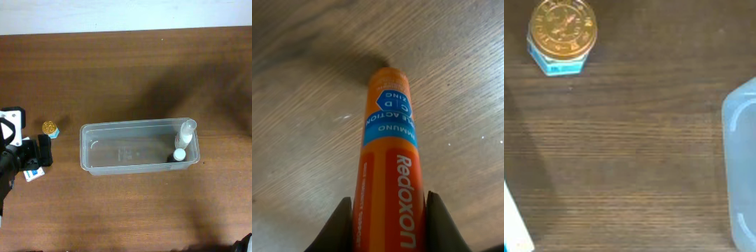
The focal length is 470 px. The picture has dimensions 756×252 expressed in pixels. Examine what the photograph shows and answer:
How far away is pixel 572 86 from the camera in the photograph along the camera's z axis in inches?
12.33

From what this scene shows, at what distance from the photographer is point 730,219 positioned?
32.1 centimetres

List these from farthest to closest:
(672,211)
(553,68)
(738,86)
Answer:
(738,86)
(672,211)
(553,68)

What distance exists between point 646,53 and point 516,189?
5.03 inches

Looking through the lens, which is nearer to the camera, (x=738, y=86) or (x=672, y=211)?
(x=672, y=211)

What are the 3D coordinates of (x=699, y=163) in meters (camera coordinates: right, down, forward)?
(0.046, 0.025, 0.322)

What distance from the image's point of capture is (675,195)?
31.6 cm

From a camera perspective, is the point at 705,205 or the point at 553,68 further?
the point at 705,205

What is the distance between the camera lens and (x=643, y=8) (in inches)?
13.00

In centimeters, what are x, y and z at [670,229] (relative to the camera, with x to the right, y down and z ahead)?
(2.5, 6.7, 31.2)

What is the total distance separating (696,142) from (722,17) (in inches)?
3.70

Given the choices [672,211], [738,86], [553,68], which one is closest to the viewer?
[553,68]

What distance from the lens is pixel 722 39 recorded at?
0.338m

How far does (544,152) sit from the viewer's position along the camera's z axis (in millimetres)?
304

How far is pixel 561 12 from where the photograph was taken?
0.264 metres

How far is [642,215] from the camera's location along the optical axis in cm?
31.0

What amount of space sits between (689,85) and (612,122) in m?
0.061

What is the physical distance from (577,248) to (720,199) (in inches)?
3.93

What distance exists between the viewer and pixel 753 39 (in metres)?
0.342

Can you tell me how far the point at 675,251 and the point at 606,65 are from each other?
13.1 cm

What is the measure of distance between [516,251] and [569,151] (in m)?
0.073

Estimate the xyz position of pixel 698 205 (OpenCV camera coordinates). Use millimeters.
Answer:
(44, 52, 318)
